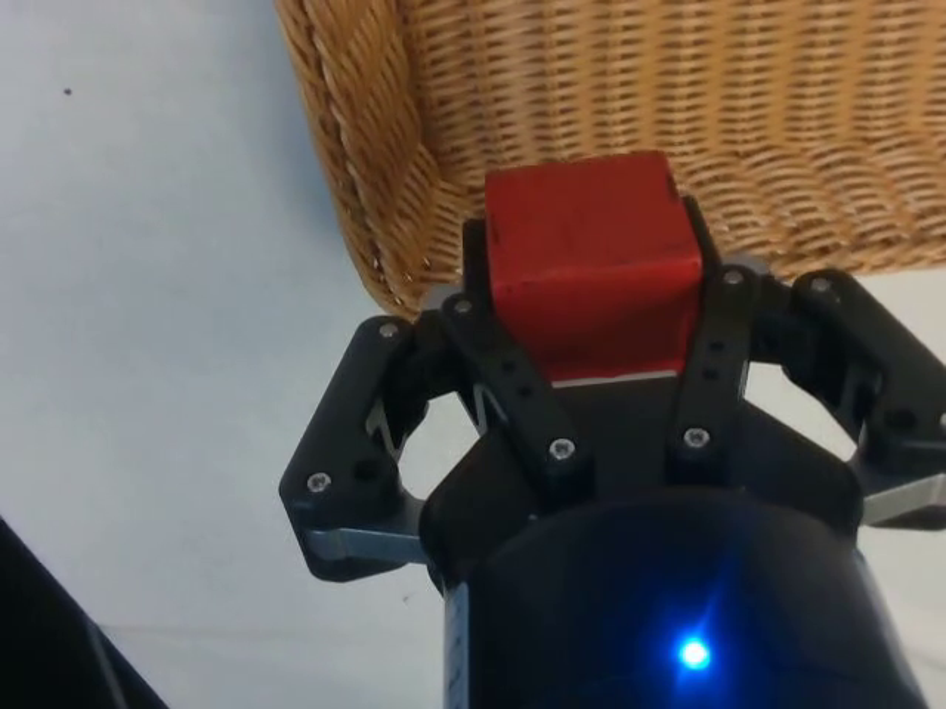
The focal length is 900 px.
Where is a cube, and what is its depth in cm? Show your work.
Pixel: (591, 259)
Opposite edges: (491, 282), (703, 259)
Size in pixels = √((703 - 491)² + (282 - 259)²) = 213 px
True size ≈ 4.2 cm
Depth = focal length × true size / size in pixels = 900 × 4.2 / 213 = 17.7 cm
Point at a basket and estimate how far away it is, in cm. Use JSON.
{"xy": [356, 164], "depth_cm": 30.1}
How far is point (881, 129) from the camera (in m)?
0.362
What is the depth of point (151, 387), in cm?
47.1
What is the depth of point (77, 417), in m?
0.484
